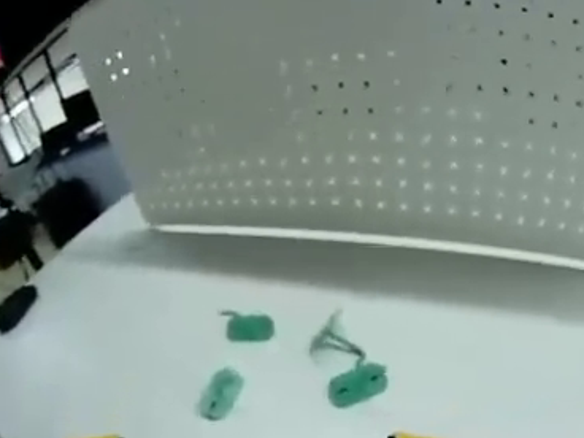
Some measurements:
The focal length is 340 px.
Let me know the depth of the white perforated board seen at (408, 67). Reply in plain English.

Roughly 26.7 centimeters.

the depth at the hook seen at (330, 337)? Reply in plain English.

Its depth is about 26.5 centimeters.

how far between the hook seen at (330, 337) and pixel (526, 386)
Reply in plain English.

About 17.1 centimeters, straight-line.

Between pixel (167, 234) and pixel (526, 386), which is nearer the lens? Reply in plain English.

Pixel (526, 386), it seems.

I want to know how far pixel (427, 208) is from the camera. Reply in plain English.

That's 33.3 centimeters.

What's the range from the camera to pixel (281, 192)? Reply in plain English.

Looks like 39.4 centimeters.

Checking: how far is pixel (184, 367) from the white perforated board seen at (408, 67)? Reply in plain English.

The distance is about 33.5 centimeters.

